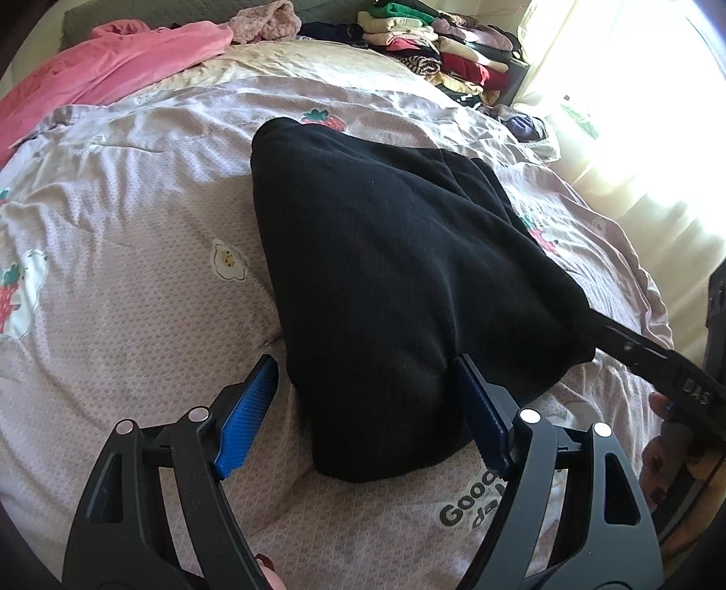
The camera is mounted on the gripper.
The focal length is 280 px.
Pixel [453, 508] is more remote from the camera than pixel [151, 436] by two inches.
Behind pixel [450, 132], at a greater camera distance, sits pixel [508, 94], by thirty-five inches.
Of pixel [542, 176] and pixel [246, 214], the lower depth value goes to pixel [246, 214].
